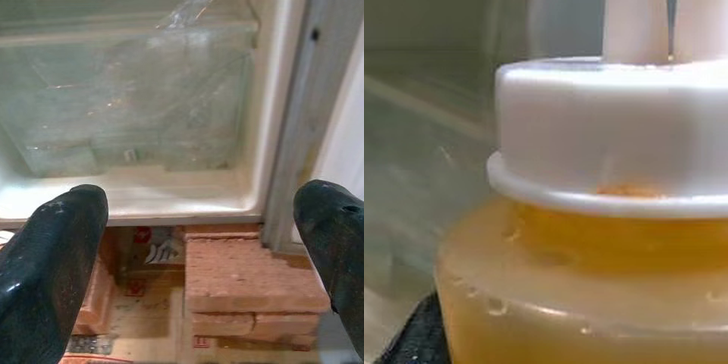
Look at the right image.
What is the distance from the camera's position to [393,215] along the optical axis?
629 mm

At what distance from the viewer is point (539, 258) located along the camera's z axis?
0.201 ft

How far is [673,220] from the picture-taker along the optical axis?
0.06 meters

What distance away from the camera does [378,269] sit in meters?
0.66

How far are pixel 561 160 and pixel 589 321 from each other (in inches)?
0.64

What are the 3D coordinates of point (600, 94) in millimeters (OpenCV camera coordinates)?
(5, -8, 57)

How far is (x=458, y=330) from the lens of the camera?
0.206 feet

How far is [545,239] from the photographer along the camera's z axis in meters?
0.06

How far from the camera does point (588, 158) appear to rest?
5.8 centimetres

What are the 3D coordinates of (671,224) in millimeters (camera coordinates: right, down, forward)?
(12, 4, 57)

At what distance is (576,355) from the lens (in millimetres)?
54

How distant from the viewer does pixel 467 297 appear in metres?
0.06

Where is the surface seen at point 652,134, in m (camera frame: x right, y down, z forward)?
(0.010, -0.004, 0.055)
